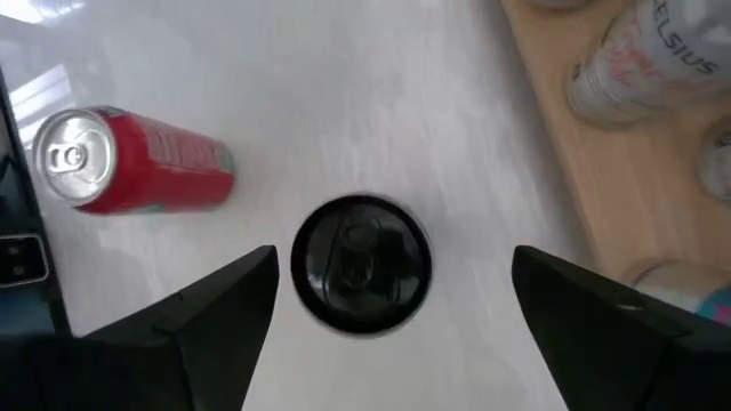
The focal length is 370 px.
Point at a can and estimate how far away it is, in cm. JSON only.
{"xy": [120, 163], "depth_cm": 19.7}
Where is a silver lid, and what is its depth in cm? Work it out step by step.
Location: (74, 146)
Edge pixels: (75, 110), (75, 204)
Size in pixels = 204 − 110 = 94 px
Physical size ≈ 5.1 cm
Depth = focal length × physical size ÷ size in pixels = 370 × 5.1 ÷ 94 = 20.1 cm
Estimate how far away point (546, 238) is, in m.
0.274
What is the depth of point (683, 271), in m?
0.193
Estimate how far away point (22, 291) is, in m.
0.313
